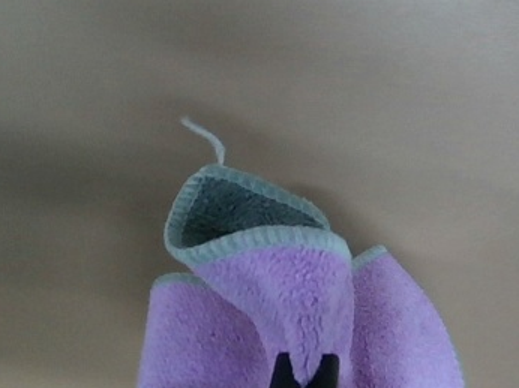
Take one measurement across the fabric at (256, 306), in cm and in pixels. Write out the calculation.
True size ≈ 10.1 cm
Opposite edges: (148, 310), (429, 301)
Size in the image = sqrt((429 - 148)^2 + (310 - 301)^2) = 281 px
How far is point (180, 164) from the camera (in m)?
0.322
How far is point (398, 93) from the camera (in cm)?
31.6
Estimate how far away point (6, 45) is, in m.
0.295
